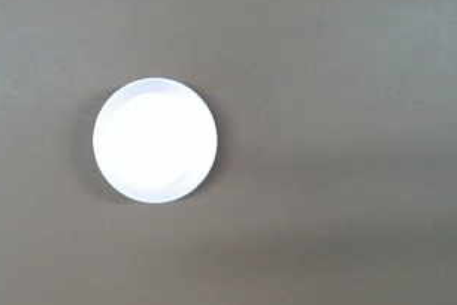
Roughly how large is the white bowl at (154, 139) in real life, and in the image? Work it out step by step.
True size ≈ 12.5 cm
Edge pixels: (155, 78), (155, 204)
Size in the image = 204 - 78 = 126 px
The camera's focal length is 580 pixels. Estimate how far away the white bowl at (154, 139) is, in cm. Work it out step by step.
Depth = focal length × true size / size in the image = 580 × 12.5 / 126 = 57.5 cm
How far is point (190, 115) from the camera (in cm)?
57.7
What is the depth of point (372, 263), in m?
0.62
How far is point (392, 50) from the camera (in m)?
0.58
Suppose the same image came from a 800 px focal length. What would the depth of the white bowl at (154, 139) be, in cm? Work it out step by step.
Depth = focal length × true size / size in the image = 800 × 12.5 / 126 = 79.4 cm
